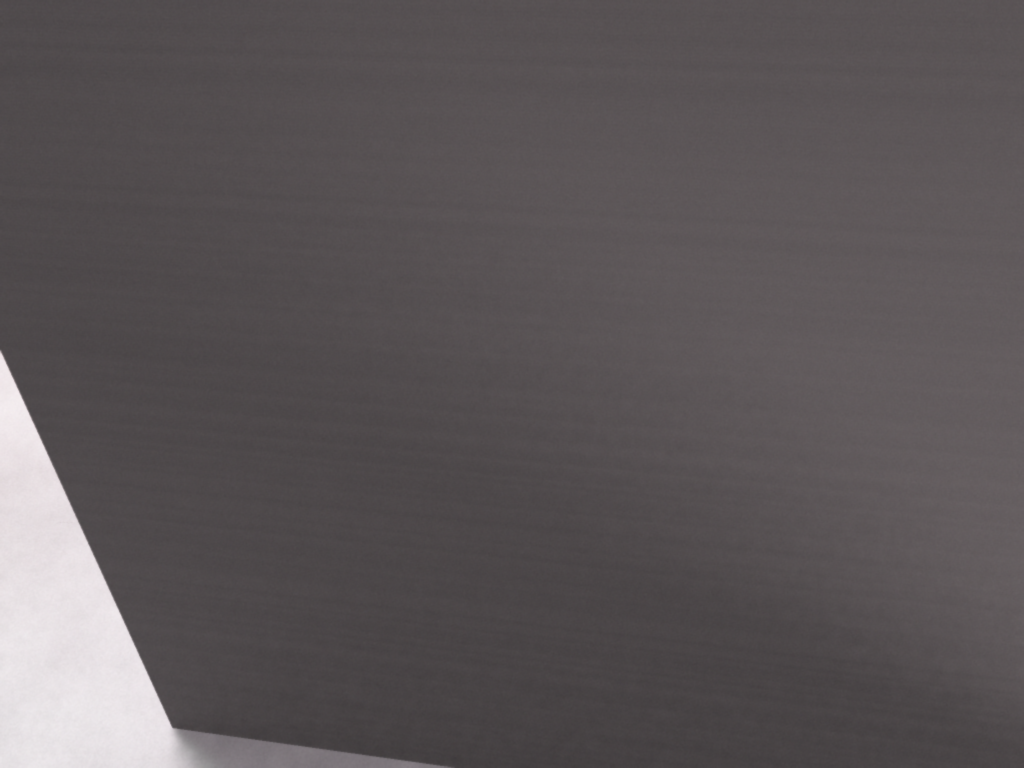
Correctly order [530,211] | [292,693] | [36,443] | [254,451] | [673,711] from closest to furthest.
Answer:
[530,211] → [254,451] → [673,711] → [292,693] → [36,443]

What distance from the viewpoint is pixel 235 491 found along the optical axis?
0.611ft

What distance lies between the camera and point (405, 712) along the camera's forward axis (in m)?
0.23

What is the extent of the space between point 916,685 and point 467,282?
129 mm

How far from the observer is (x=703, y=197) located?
13.1 centimetres

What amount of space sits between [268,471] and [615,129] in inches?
3.89

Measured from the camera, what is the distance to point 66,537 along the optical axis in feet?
1.01

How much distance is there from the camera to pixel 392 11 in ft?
0.40

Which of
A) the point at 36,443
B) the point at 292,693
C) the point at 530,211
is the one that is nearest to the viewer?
the point at 530,211

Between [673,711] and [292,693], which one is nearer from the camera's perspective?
[673,711]

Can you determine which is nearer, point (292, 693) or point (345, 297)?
point (345, 297)

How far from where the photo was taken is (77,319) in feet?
0.54

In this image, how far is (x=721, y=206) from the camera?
0.13m

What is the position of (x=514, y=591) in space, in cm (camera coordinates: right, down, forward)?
(0.1, 4.4, 19.2)

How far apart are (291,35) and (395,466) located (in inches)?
3.20

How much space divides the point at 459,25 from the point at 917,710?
0.553ft

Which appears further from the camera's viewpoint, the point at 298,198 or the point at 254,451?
the point at 254,451

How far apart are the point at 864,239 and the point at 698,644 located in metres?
0.10

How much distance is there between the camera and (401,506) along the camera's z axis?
0.595 feet

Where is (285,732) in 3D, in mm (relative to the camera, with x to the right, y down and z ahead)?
(-61, 94, 243)

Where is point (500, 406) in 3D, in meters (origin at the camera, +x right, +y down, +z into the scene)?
(-0.002, 0.004, 0.161)

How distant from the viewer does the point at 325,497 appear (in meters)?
0.18

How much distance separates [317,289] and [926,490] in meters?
0.11
